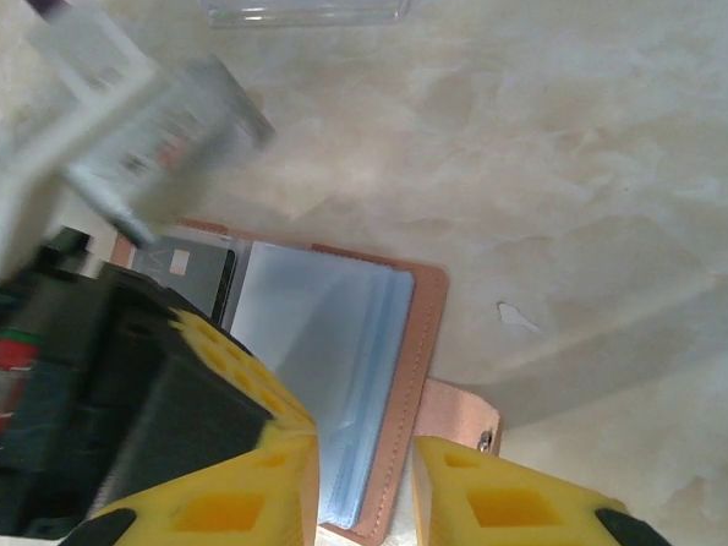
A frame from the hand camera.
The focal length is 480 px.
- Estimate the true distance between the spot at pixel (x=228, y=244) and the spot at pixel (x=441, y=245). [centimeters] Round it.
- 9cm or so.
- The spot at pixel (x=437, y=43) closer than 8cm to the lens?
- No.
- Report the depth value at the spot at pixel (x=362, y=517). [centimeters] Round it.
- 17cm, roughly.
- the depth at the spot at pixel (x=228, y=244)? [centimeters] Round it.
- Around 21cm.
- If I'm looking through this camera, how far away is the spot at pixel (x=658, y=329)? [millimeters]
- That's 156mm.
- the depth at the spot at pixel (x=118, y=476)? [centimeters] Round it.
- 12cm.
